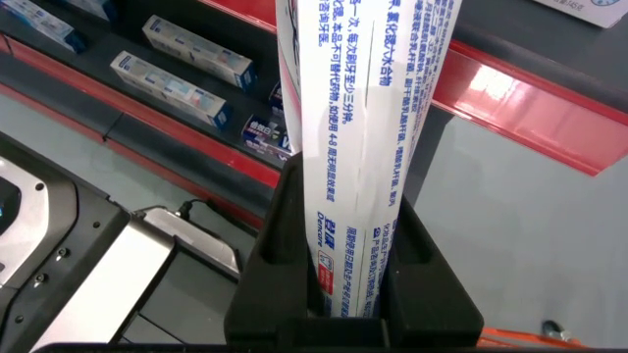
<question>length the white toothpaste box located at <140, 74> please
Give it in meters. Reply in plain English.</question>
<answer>It comes to about 0.241m.</answer>
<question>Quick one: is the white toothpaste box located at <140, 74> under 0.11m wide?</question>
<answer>yes</answer>
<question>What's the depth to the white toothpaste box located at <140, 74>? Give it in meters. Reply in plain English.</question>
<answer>I'd say 0.604m.</answer>
